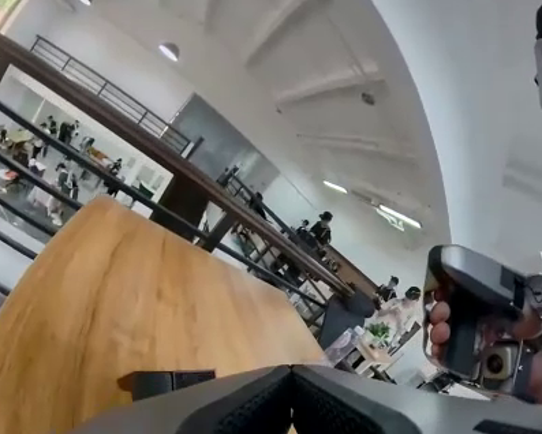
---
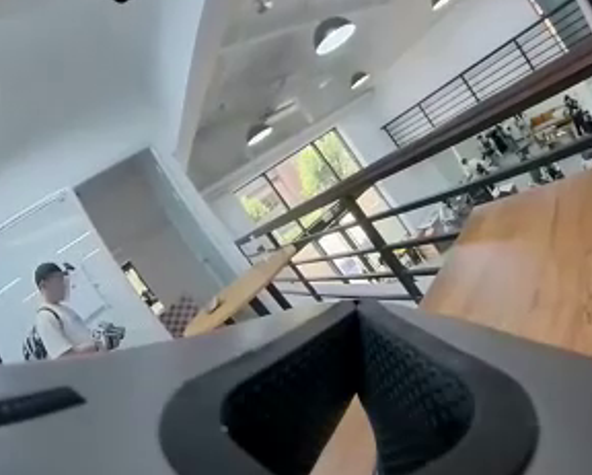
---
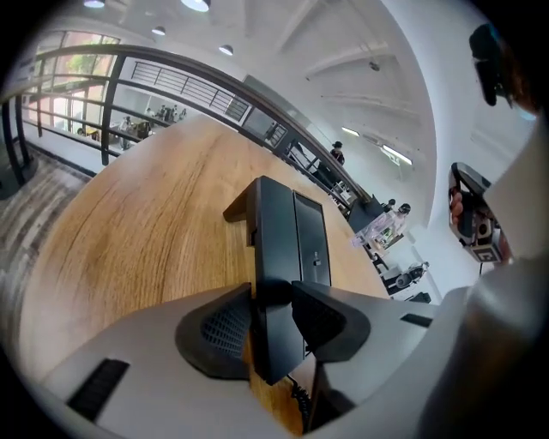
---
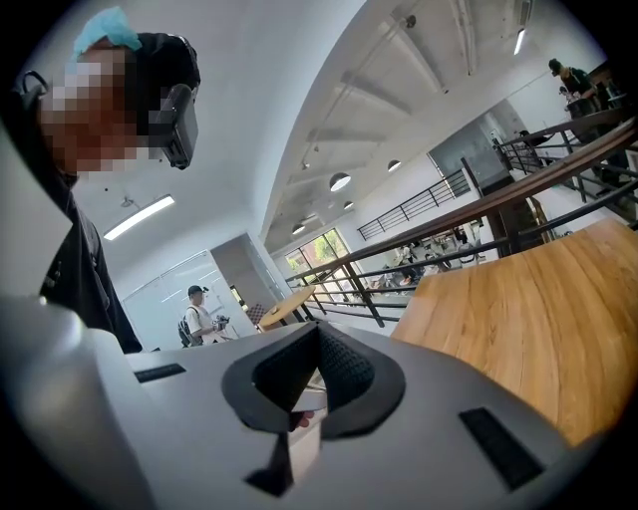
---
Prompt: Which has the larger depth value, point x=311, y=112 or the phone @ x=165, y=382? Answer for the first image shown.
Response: point x=311, y=112

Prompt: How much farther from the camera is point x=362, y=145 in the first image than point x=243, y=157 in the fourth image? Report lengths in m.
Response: 2.27 metres

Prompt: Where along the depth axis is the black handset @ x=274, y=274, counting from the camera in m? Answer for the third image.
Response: ~0.10 metres

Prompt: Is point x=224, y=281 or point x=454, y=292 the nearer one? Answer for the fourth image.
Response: point x=454, y=292

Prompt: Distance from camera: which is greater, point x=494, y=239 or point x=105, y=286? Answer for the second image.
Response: point x=105, y=286

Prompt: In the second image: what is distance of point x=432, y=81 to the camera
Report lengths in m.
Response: ~5.76 metres

